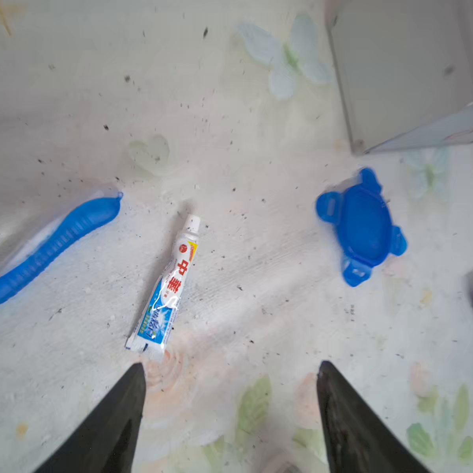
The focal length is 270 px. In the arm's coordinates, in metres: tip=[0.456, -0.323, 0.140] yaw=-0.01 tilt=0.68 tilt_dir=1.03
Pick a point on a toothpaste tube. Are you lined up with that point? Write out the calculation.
Toothpaste tube: at (149, 337)
Spot straight below the gripper: (176, 315)
Offset right in the picture ~ -0.020 m
Offset up in the picture ~ -0.014 m
Picture right, in the arm's axes = (cos(yaw), sin(yaw)) = (cos(-0.01), sin(-0.01)) = (1.000, -0.010)
Picture up, in the arm's axes = (-sin(yaw), cos(yaw)) = (0.010, 1.000)
Move = offset right * picture right + offset up * picture up = -0.020 * (1.000, -0.010) + (-0.014) * (0.010, 1.000) = (-0.020, -0.014) m
Target = tip + move = (0.456, -0.323) + (-0.020, -0.014) = (0.436, -0.337) m
Distance to move = sqrt((-0.020)**2 + (-0.014)**2) = 0.024 m
Lined up (within 0.02 m)? 0.024 >= 0.02, so no
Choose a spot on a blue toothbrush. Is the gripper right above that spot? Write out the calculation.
Blue toothbrush: at (97, 212)
Spot straight below the gripper: (176, 315)
Offset right in the picture ~ -0.058 m
Offset up in the picture ~ 0.070 m
Picture right, in the arm's axes = (cos(yaw), sin(yaw)) = (cos(-0.01), sin(-0.01)) = (1.000, -0.010)
Picture up, in the arm's axes = (-sin(yaw), cos(yaw)) = (0.010, 1.000)
Move = offset right * picture right + offset up * picture up = -0.058 * (1.000, -0.010) + 0.070 * (0.010, 1.000) = (-0.057, 0.071) m
Target = tip + move = (0.456, -0.323) + (-0.057, 0.071) = (0.399, -0.252) m
Distance to move = sqrt((-0.057)**2 + 0.071**2) = 0.091 m
Lined up (within 0.02 m)? 0.091 >= 0.02, so no
